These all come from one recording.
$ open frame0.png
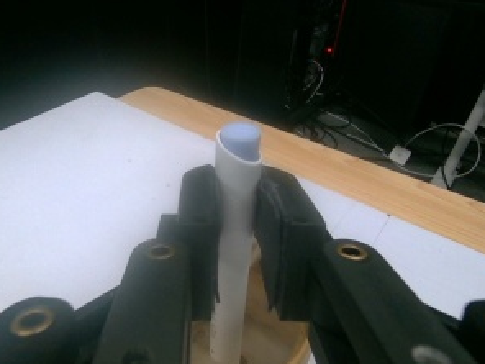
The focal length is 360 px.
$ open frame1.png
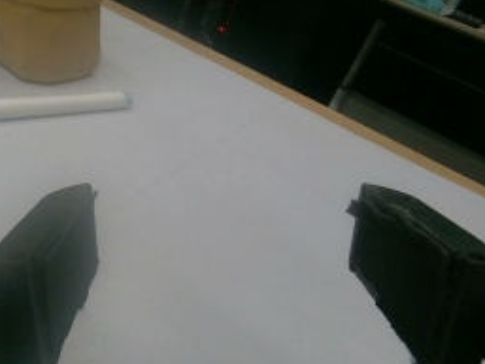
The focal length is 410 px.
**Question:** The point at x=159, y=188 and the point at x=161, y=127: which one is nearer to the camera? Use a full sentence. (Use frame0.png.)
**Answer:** For the point at x=159, y=188 versus the point at x=161, y=127, closer to the camera is the point at x=159, y=188.

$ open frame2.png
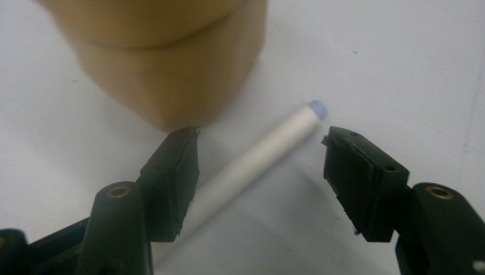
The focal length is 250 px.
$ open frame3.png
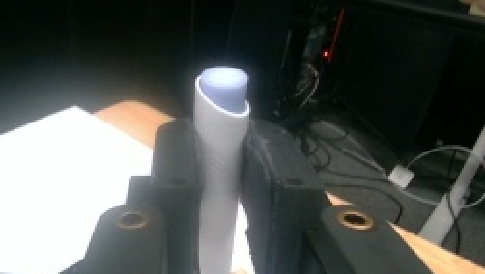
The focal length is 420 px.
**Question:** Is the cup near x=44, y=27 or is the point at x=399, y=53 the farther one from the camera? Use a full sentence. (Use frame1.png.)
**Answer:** Looking at the cup near x=44, y=27 and the point at x=399, y=53, the one further back is the point at x=399, y=53.

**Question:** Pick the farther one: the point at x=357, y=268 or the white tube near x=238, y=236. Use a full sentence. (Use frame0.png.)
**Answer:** Comparing the point at x=357, y=268 with the white tube near x=238, y=236, the object at greater depth is the white tube near x=238, y=236.

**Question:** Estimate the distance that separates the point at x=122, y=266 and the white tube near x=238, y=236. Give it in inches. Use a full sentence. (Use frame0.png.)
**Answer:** distance from the point at x=122, y=266 to the white tube near x=238, y=236 is roughly 6.7 inches

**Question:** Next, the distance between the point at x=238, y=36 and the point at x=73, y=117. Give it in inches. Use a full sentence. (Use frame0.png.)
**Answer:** From the point at x=238, y=36 to the point at x=73, y=117 it is 42.7 inches.

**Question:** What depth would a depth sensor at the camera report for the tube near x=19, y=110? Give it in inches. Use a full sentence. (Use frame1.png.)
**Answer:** In camera coordinates, the tube near x=19, y=110 has a depth of 9.8 inches.

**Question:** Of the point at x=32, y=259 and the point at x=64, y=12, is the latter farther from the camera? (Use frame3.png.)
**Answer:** yes

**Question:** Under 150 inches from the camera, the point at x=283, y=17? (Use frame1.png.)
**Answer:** yes

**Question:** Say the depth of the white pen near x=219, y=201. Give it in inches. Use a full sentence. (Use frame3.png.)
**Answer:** The white pen near x=219, y=201 lies at roughly 4.2 inches from the camera.

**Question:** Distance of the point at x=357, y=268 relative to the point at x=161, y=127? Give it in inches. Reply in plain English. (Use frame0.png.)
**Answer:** Straight-line distance, the point at x=161, y=127 to the point at x=357, y=268: 14.6 inches.

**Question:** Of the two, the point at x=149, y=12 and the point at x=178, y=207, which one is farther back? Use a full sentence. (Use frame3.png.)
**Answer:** Between the point at x=178, y=207 and the point at x=149, y=12, the one that lies farther from the camera is the point at x=149, y=12.

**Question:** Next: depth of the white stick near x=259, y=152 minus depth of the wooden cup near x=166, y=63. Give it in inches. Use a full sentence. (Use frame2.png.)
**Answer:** Relative to the camera, the white stick near x=259, y=152 is deeper than the wooden cup near x=166, y=63 by 1.6 inches.

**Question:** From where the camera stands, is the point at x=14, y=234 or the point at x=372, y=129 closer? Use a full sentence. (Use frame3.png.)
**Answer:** Comparing the point at x=14, y=234 with the point at x=372, y=129, the nearer to the camera is the point at x=14, y=234.

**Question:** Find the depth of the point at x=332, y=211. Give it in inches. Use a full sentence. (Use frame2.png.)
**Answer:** Relative to the camera, the point at x=332, y=211 sits at a depth of 4.2 inches.

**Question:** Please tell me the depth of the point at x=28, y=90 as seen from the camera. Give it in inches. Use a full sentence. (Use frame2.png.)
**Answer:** The estimated depth of the point at x=28, y=90 from the camera is 4.8 inches.

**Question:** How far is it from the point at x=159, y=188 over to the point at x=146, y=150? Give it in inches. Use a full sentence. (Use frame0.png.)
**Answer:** The real-world distance between the point at x=159, y=188 and the point at x=146, y=150 is approximately 2.6 inches.

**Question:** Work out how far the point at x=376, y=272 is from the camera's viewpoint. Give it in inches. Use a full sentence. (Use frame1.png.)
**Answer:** The range from the camera to the point at x=376, y=272 is 3.7 inches.

